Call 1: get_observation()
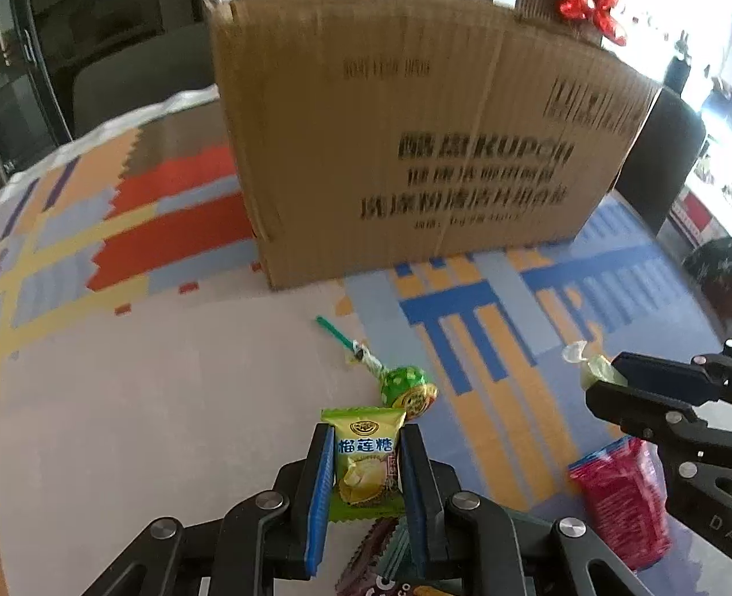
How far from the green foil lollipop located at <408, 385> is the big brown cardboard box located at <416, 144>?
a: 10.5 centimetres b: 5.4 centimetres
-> a
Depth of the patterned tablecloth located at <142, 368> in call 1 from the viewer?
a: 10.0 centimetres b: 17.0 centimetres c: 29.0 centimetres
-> b
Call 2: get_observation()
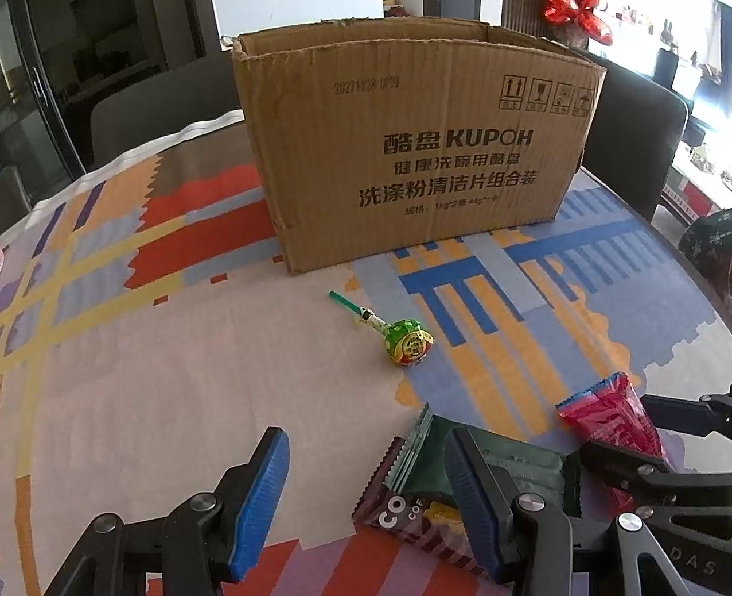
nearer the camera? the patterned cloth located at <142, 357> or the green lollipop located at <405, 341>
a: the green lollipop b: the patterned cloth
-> a
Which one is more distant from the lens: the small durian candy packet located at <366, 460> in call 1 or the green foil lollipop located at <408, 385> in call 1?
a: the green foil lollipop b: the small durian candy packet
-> a
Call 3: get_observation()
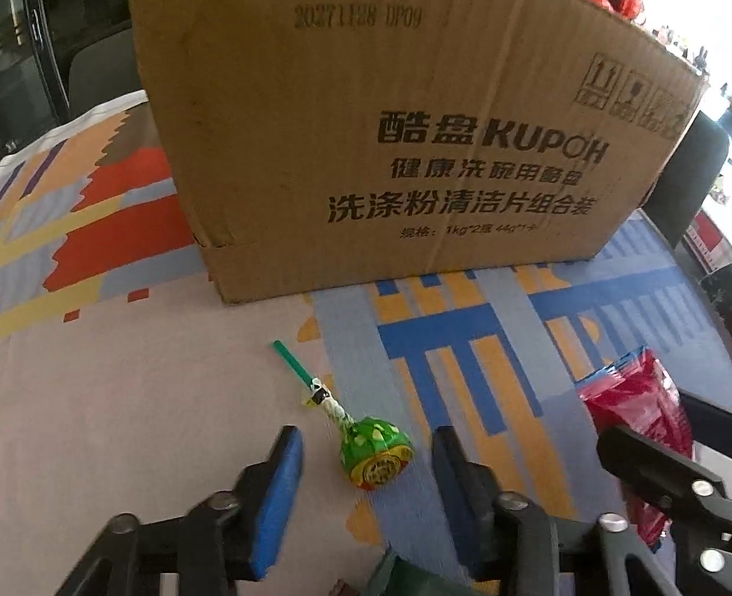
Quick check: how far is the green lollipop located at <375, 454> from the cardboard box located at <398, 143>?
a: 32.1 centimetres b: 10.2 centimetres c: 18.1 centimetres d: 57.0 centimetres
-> b
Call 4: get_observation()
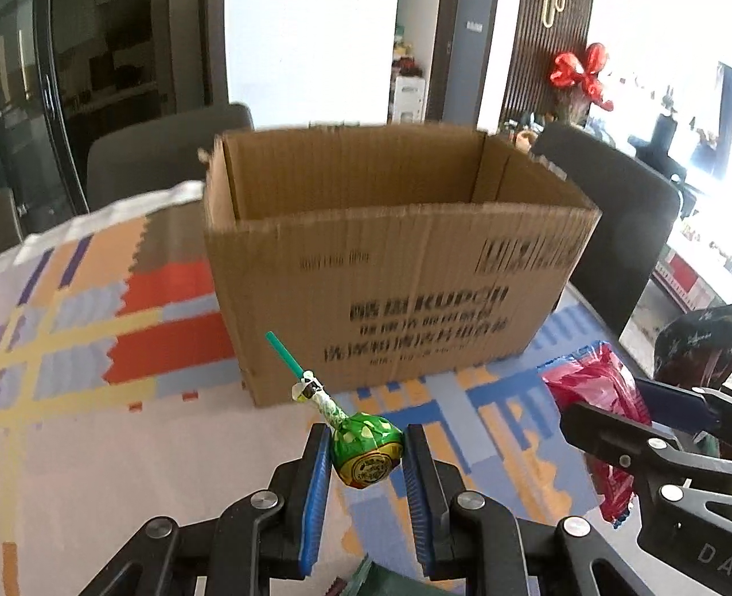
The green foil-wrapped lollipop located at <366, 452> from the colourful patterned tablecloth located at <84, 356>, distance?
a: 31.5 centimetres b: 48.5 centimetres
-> a
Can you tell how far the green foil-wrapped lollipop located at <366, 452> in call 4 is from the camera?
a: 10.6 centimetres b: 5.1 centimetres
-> a
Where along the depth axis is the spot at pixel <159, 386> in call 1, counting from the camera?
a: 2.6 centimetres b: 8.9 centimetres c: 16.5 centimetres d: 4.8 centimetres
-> c
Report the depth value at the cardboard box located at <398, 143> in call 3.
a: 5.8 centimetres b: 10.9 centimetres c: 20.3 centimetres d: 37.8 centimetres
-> b
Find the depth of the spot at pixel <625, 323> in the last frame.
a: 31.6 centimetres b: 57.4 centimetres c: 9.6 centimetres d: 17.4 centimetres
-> b
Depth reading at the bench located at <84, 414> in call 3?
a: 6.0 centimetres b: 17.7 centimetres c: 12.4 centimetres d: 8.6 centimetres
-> c
